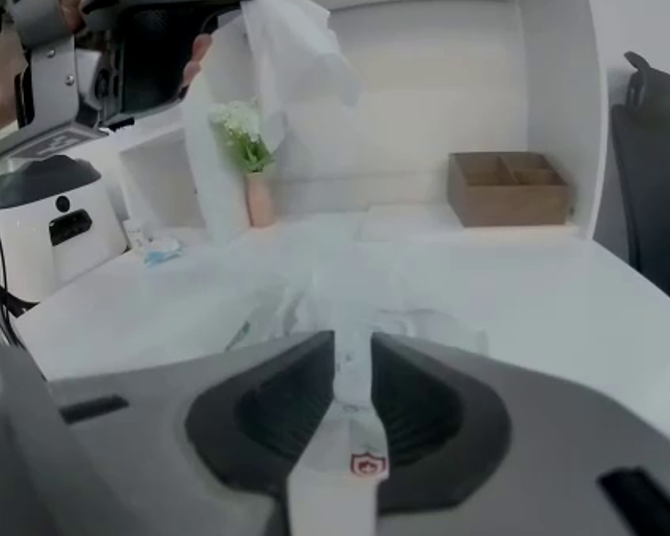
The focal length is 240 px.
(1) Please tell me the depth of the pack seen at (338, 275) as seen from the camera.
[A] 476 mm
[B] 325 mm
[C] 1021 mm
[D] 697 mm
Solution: B
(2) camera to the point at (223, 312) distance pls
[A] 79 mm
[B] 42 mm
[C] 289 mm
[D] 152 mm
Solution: C
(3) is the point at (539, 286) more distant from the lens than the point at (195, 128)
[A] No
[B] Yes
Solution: A
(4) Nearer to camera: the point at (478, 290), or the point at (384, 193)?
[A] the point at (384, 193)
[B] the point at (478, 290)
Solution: B
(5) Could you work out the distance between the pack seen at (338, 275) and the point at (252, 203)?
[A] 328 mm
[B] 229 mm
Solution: A
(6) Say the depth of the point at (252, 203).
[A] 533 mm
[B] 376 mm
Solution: A
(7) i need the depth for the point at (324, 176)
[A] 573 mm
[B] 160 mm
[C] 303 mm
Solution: A
